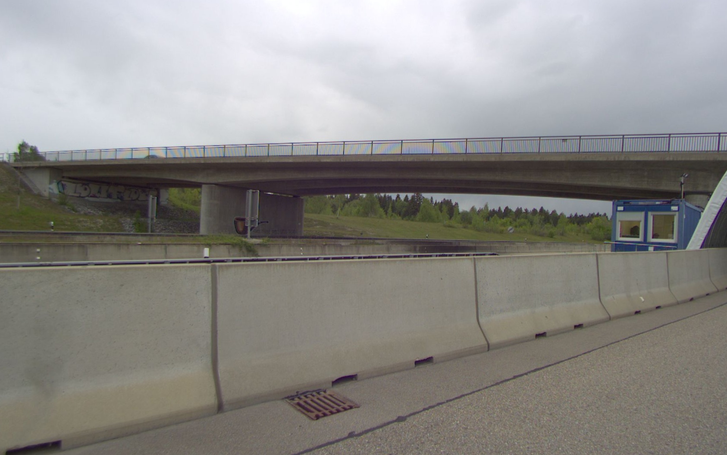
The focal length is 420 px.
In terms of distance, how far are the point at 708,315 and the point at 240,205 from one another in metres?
42.1

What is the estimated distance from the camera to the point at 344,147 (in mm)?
35518

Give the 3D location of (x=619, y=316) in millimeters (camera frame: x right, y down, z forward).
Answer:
(4693, 1563, 7961)

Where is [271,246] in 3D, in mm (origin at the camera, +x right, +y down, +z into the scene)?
(-5585, 1100, 25574)

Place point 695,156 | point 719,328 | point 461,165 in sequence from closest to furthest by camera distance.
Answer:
point 719,328
point 695,156
point 461,165

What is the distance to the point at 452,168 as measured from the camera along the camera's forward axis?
34.3 metres

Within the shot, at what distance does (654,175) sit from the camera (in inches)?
1167

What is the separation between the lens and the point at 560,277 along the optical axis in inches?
277

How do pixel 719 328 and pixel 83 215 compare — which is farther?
pixel 83 215

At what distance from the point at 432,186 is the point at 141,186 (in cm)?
4194

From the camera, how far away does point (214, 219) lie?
4316cm

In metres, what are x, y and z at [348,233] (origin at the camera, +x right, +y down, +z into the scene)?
(-2.30, 0.88, 62.50)

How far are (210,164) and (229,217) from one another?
19.1 ft

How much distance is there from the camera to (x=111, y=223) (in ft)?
143

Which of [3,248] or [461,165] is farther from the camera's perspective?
[461,165]

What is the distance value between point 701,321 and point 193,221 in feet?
174

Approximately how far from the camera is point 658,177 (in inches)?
1165

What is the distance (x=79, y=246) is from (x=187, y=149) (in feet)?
84.9

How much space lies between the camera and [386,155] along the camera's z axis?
3702 cm

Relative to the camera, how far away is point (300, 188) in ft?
150

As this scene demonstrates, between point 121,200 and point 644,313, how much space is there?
62.2 metres

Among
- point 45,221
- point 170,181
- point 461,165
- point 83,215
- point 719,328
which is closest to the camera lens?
point 719,328
